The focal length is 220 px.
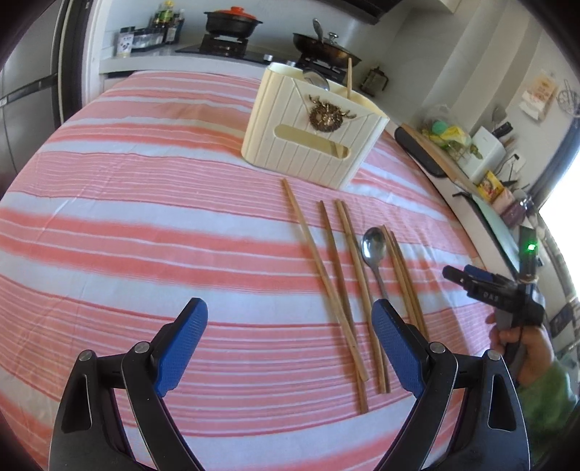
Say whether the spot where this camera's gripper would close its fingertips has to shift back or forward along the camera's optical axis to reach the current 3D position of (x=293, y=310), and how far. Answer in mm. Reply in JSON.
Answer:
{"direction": "forward", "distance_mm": 42}

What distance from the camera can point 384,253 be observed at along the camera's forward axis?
240 mm

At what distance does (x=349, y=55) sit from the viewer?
64.4cm

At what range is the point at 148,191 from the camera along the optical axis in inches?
7.50

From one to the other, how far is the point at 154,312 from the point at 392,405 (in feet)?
0.677

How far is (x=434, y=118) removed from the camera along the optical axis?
2.362 ft

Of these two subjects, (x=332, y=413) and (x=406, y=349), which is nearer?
(x=406, y=349)

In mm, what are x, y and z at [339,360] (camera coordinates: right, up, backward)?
(40, -96, -156)

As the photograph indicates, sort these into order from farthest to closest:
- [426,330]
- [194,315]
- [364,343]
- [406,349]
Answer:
[426,330] > [364,343] > [194,315] > [406,349]

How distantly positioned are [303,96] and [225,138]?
137mm

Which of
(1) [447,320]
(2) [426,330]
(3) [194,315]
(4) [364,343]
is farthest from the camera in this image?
(1) [447,320]

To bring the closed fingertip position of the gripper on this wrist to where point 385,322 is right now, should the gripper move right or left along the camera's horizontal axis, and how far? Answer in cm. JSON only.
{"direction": "right", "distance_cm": 4.7}

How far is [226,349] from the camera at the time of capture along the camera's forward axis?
135 mm

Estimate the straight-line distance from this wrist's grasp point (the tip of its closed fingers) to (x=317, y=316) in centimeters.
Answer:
5.9

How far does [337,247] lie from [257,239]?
87 millimetres

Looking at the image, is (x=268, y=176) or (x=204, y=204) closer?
(x=204, y=204)

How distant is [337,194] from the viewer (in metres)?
0.297

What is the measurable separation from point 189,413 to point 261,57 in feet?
3.321

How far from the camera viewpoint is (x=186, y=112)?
30.9 centimetres

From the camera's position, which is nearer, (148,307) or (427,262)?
(148,307)

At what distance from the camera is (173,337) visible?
0.075 meters

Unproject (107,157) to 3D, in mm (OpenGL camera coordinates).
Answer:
(-222, 101, -194)

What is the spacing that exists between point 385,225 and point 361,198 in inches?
2.17

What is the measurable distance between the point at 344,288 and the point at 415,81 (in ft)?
3.651

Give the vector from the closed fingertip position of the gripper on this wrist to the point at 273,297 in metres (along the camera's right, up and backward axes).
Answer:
(-0.011, -0.011, -0.043)

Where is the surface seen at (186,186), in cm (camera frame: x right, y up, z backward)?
(-10.7, 5.6, -21.3)

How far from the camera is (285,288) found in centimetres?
18.2
